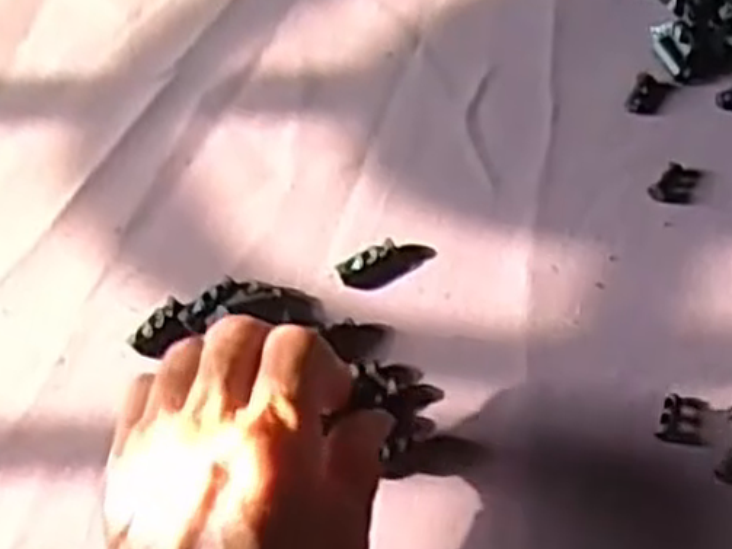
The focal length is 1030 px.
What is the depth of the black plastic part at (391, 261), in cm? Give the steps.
Opposite edges: (345, 286), (424, 245)
Physical size ≈ 3.4 cm
Size in pixels = sqrt((424 - 345)^2 + (286 - 245)^2) = 89 px
Depth = focal length * physical size / size in pixels = 1030 * 3.4 / 89 = 39.3 cm
